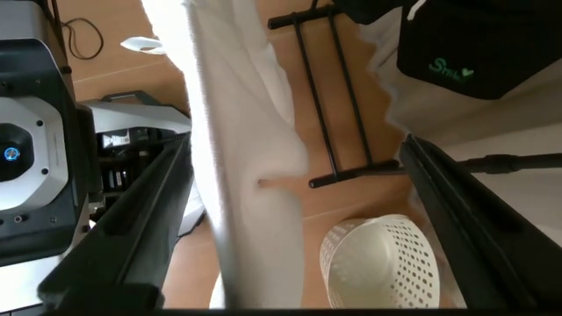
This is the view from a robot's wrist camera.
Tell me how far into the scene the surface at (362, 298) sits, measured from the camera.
About 45.1 in.
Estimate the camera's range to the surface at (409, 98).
About 48.4 in.
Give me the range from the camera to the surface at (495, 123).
About 30.7 in.
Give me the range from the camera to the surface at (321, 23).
About 49.3 in.
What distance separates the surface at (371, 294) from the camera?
About 45.8 in.
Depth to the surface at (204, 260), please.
About 46.7 in.
